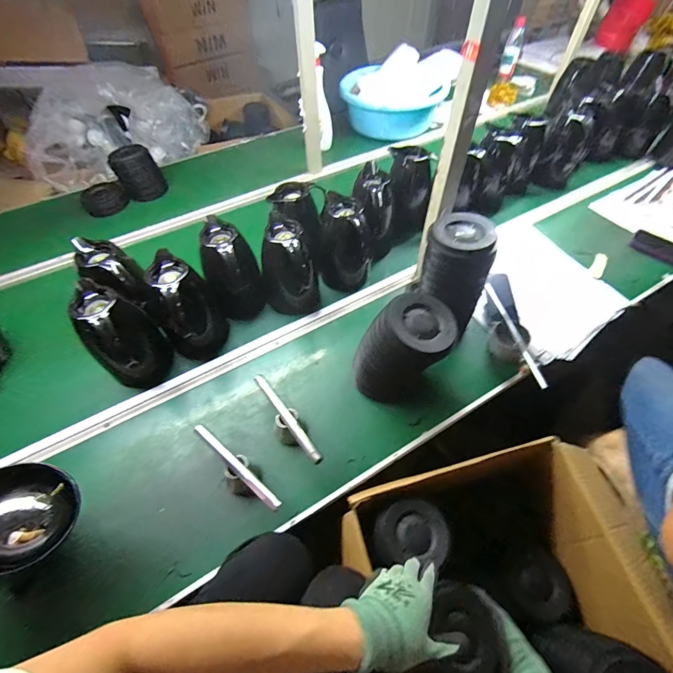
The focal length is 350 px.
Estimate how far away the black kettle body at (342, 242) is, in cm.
82.7
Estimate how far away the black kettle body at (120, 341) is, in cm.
70.3
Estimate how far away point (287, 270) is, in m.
0.764
